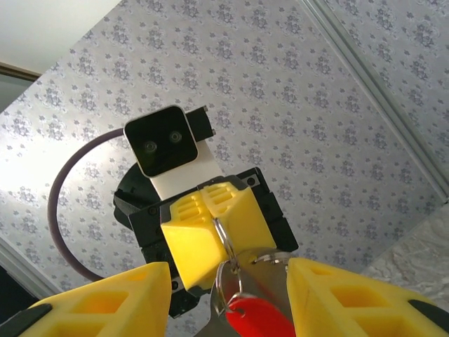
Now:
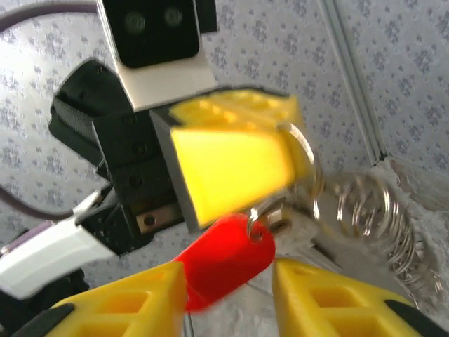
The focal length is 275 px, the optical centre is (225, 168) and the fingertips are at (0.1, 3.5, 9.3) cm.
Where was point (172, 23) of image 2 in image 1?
[175, 141]
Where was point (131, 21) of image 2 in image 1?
[148, 147]
